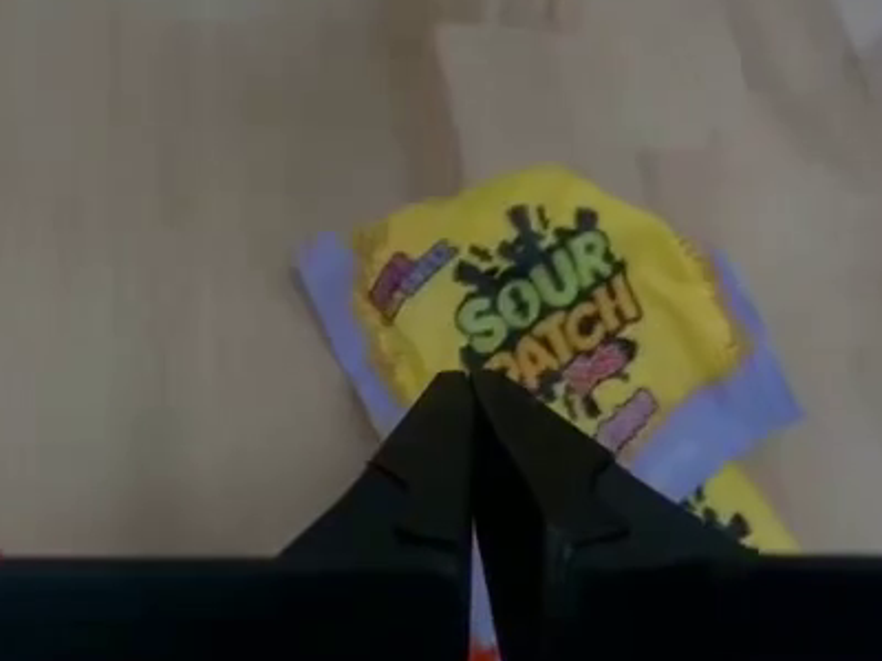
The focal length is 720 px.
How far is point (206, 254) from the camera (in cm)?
13.7
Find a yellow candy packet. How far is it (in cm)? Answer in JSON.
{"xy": [567, 355], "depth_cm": 13.6}
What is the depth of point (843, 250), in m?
0.186
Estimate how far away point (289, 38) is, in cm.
16.1
